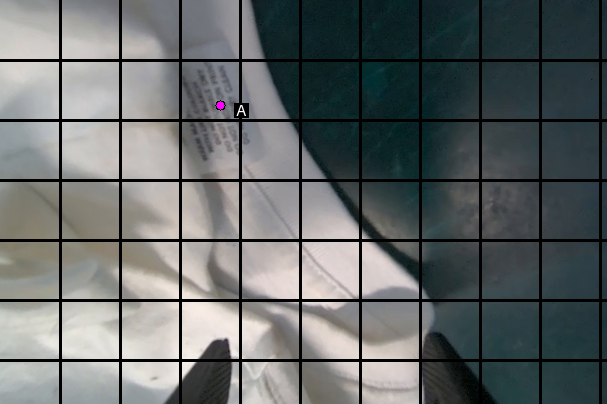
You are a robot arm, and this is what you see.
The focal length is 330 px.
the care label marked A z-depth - 8.2 cm
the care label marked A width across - 1.6 cm
